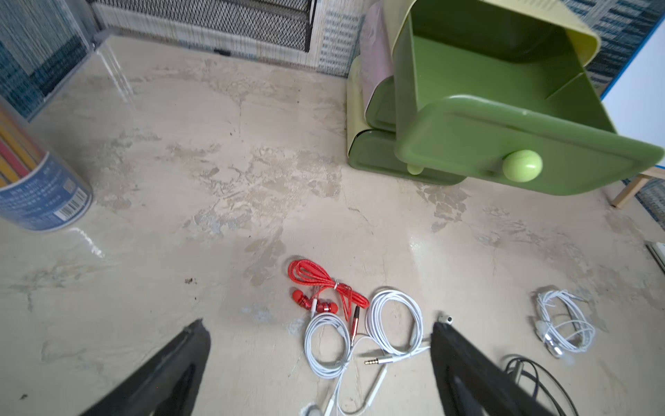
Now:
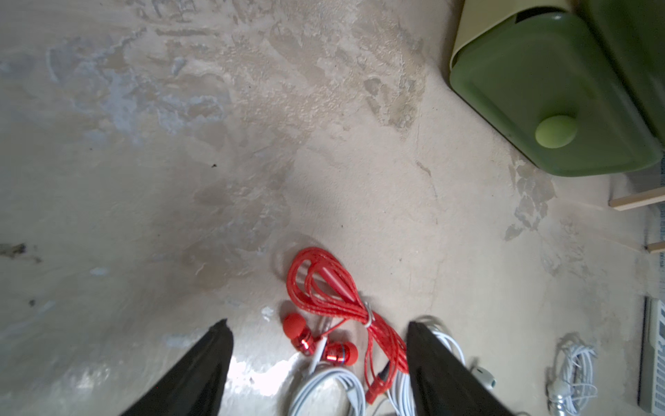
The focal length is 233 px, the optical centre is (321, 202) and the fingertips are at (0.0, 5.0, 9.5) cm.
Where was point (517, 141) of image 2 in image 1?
[412, 177]
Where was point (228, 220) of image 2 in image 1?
[258, 256]
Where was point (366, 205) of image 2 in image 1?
[324, 234]
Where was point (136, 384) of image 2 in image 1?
[232, 329]
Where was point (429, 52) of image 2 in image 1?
[339, 159]
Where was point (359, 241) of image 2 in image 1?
[325, 252]
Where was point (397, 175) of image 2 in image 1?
[338, 216]
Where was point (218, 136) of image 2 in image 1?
[249, 225]
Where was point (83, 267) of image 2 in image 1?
[210, 283]
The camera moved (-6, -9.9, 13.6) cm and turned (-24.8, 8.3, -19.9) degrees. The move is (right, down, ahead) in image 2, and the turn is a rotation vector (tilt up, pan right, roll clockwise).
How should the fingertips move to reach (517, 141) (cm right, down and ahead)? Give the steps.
Match in image 1: (412, 177)
Lens distortion: small
Without the rotation = (412, 177) rotated by (24.8, -8.3, 19.9) degrees = (405, 101)
Parallax in x = 405 - 517 = -112 px
Pixels from centre = 405 - 321 = 84 px
Depth = (focal length * move right - pixels from centre * move ahead) / parallax = (233 * (-6) - 84 * 13.6) / (-112) = (-1398 - 1142.4) / (-112) = -2540.4 / (-112) = 22.7 cm
Right of the camera ~ 19.3 cm
Down from the camera ~ -5.6 cm
Offset = (right, down, depth) - fingertips = (19.3, -5.6, 22.7) - (0.0, 5.0, 9.5) = (19.3, -10.6, 13.2) cm
Is that point where the fingertips would close? no
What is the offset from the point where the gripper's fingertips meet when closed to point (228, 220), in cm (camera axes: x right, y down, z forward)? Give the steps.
Match in image 1: (258, 256)
Lens distortion: small, but non-square pixels can throw off triangulation
Depth by eye ~ 11.7 cm
Right of the camera = (x - centre x) * depth / focal length = (228 - 321) * 11.7 / 233 = -4.7 cm
Down from the camera = (y - centre y) * depth / focal length = (220 - 202) * 11.7 / 233 = 0.9 cm
Offset = (right, down, depth) - fingertips = (-4.7, 0.9, 11.7) - (0.0, 5.0, 9.5) = (-4.7, -4.1, 2.2) cm
Is that point where the fingertips would close? no
